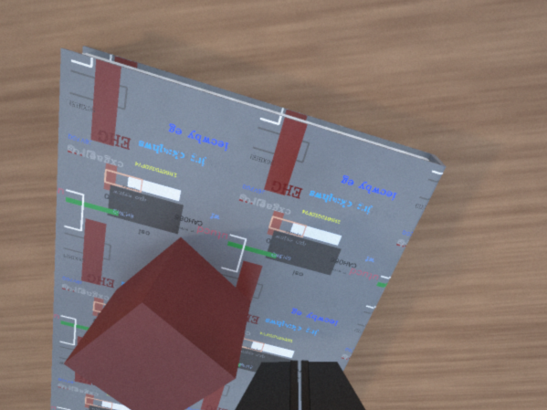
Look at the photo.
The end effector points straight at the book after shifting 2.4 cm left and 2.6 cm up.
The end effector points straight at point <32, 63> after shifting 9.8 cm left and 7.7 cm up.
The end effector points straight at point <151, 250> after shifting 6.0 cm left and 0.7 cm up.
